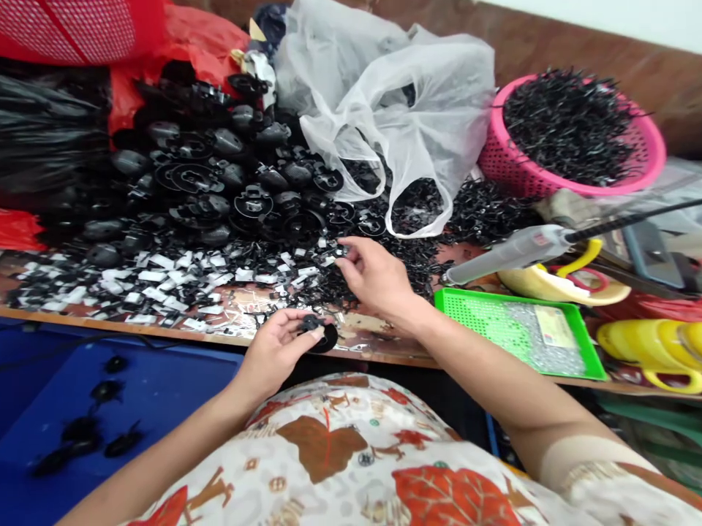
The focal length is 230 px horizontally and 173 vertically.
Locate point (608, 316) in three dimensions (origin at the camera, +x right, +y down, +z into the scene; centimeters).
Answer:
(49.3, 13.7, 46.6)

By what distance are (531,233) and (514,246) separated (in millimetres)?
25

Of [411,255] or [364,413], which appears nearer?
[364,413]

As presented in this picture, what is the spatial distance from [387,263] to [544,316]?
1.183ft

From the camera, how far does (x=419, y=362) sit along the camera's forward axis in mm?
352

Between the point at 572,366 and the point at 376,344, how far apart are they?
323 millimetres

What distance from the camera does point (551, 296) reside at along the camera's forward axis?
38.2 centimetres

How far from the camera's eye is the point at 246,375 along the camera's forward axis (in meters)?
0.231

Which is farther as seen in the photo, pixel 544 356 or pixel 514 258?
pixel 544 356

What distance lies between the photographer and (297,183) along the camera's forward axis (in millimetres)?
351

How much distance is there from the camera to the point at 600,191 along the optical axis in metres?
0.432

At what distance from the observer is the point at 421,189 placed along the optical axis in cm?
45.1

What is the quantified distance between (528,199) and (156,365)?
43.90 inches

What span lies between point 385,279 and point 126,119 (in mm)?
451

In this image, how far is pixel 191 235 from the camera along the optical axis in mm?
325

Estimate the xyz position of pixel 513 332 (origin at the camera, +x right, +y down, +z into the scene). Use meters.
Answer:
(0.275, 0.155, 0.406)

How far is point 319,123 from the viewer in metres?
0.347

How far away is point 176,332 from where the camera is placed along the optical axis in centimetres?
30.5

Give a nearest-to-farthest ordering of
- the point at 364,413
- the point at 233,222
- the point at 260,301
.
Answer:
the point at 364,413 < the point at 233,222 < the point at 260,301

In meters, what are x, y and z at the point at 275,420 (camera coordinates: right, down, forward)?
(-0.069, 0.189, 0.207)

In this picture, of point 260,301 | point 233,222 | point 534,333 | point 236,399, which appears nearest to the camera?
point 236,399

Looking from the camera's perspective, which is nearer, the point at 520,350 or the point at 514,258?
the point at 514,258

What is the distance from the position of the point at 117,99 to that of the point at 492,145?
60.9 cm
